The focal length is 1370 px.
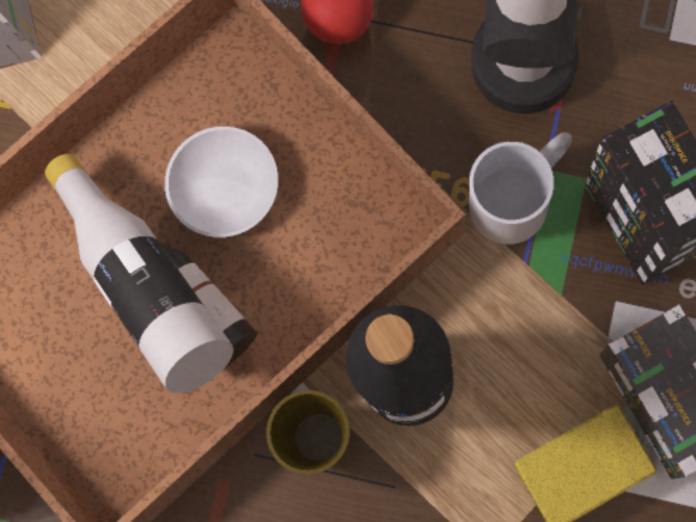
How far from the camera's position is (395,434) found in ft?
3.798

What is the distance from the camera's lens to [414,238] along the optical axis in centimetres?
118.3

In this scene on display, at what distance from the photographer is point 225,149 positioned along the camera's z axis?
120.3 centimetres

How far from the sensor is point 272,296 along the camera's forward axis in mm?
1185

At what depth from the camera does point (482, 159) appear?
1.112 metres

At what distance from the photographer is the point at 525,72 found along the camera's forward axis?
114.3 cm

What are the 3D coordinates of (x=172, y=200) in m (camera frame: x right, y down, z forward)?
(-0.150, -0.052, 1.180)

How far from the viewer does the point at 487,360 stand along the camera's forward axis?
1.162 meters

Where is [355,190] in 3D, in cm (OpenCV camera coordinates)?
(0.6, -6.1, 119.5)

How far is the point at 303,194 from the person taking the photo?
119.8 cm

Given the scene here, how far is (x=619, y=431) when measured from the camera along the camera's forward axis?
1111 millimetres
